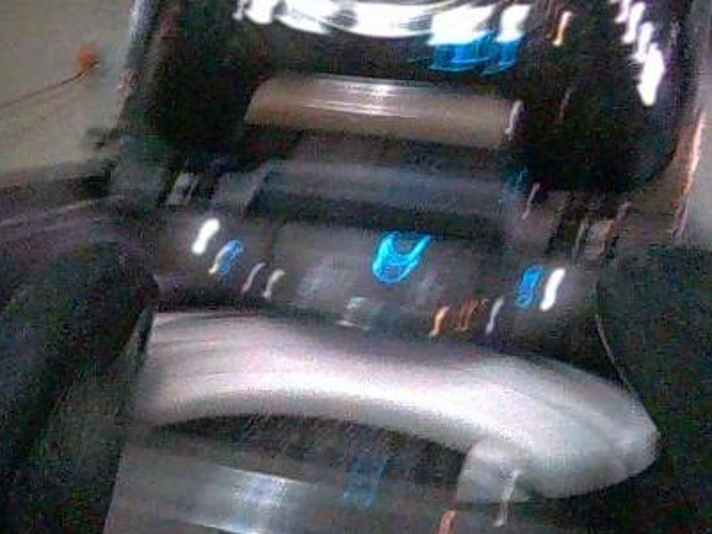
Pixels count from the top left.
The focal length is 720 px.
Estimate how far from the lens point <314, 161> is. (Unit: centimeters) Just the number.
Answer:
55.2
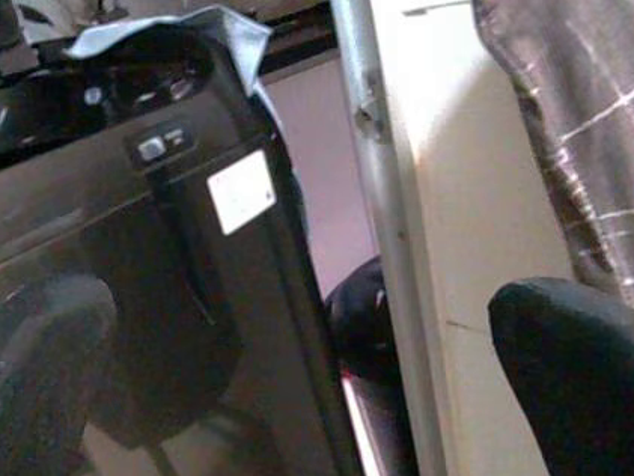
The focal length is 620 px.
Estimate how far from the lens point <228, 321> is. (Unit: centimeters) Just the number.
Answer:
44.7
